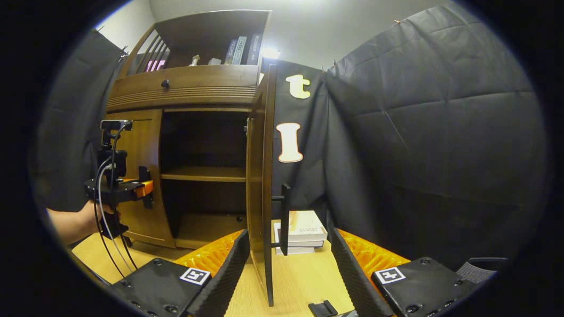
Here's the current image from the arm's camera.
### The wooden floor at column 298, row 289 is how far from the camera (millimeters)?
around 377 millimeters

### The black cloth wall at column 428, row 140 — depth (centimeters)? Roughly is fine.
around 47 centimeters

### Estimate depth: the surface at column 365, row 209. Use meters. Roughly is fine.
around 0.80 meters

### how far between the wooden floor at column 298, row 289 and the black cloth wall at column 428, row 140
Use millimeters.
around 750 millimeters

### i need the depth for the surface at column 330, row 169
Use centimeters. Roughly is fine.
around 114 centimeters

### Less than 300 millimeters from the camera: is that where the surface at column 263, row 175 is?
yes

